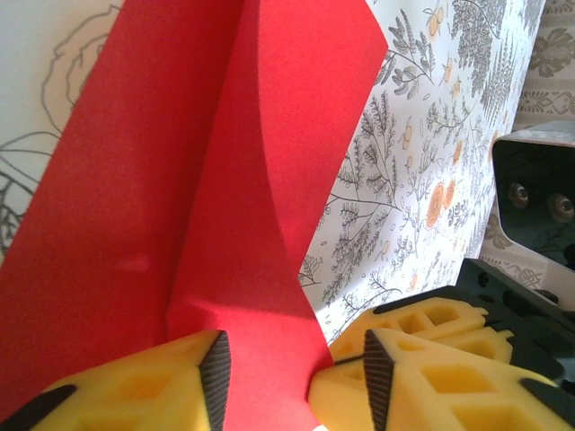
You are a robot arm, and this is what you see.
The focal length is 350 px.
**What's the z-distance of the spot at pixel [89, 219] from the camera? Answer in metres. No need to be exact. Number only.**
0.07

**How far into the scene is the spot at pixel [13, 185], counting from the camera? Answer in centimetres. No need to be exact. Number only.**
6

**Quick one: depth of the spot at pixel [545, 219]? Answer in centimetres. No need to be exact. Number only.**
12

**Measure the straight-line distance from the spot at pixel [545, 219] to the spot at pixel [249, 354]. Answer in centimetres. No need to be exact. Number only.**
11

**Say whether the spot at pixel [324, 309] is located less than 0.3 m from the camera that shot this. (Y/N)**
Y.

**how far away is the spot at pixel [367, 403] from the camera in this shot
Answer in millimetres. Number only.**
102

